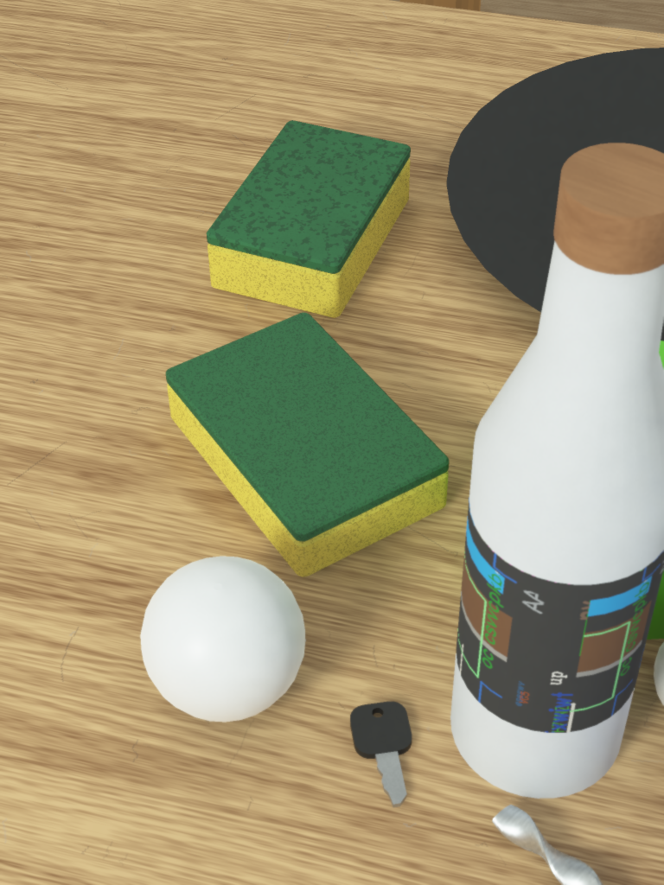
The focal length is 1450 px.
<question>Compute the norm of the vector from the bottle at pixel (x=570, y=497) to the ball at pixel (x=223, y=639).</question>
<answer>~6 inches.</answer>
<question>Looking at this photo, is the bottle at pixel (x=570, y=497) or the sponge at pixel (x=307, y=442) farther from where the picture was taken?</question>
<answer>The sponge.</answer>
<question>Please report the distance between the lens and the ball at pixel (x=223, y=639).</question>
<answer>~19 inches.</answer>
